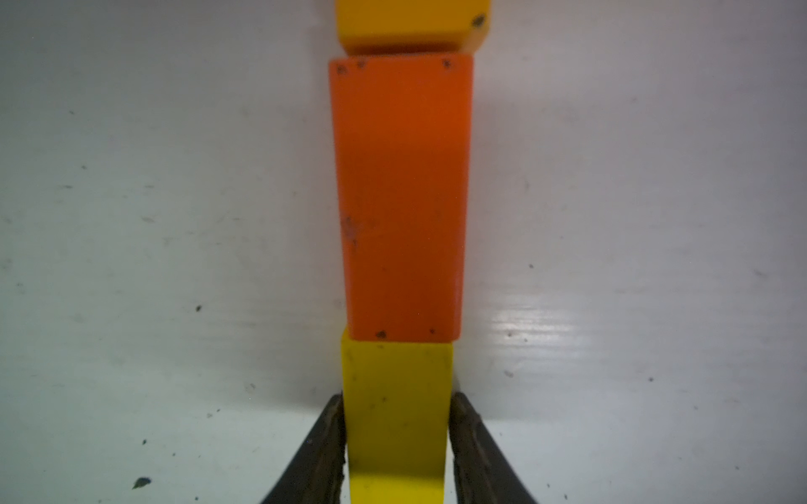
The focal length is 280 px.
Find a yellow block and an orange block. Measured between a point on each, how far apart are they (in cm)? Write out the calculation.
Yellow block: pixel (396, 376), depth ≈ 7.7 cm
Orange block: pixel (399, 98), depth ≈ 5.8 cm
Difference in the image plane ≈ 6.2 cm
Depth difference = 7.7 − 5.8 = 1.9 cm
Total distance = √(difference in the image plane² + depth difference²) = √(6.2² + 1.9²) = 6.5 cm
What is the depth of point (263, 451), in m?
0.11
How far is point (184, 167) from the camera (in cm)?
7.7
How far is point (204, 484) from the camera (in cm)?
11.4
